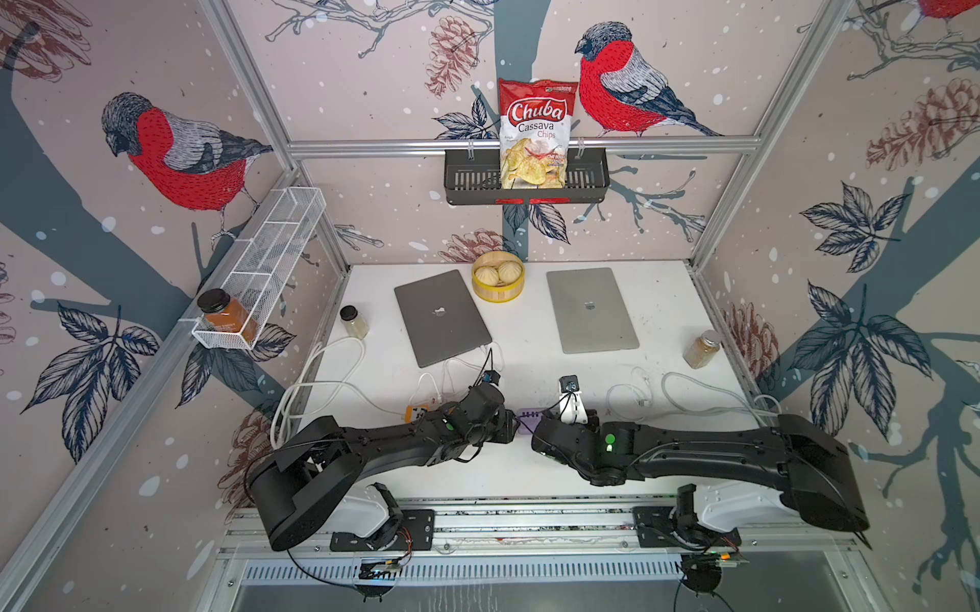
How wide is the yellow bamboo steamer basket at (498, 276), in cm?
16.3
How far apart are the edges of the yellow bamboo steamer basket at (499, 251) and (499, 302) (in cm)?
18.6
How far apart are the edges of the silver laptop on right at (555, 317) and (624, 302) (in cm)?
21.6
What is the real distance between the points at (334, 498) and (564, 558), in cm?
50.8
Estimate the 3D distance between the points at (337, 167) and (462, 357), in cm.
61.8
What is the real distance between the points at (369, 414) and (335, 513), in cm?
47.1
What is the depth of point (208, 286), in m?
0.699
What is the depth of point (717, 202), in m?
1.099
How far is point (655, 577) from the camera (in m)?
0.699
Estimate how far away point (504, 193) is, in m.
0.909
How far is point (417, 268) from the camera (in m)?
1.249
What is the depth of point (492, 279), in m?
1.115
